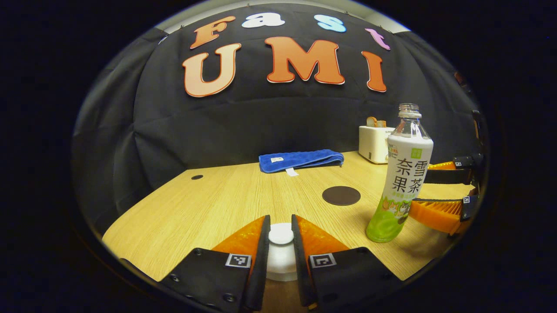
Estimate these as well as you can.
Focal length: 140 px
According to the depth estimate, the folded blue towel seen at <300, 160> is 58.0 centimetres from the camera.
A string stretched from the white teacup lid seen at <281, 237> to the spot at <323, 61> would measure 70.8 centimetres.
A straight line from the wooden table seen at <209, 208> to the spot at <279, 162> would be 36.2 centimetres long.
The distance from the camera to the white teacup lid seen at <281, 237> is 10.6 centimetres.
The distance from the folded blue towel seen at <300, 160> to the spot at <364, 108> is 44.1 centimetres.
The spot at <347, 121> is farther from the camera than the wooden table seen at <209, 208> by 28.7 centimetres.
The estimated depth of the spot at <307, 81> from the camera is 51.2 centimetres.
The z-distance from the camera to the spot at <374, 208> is 23.6 centimetres.
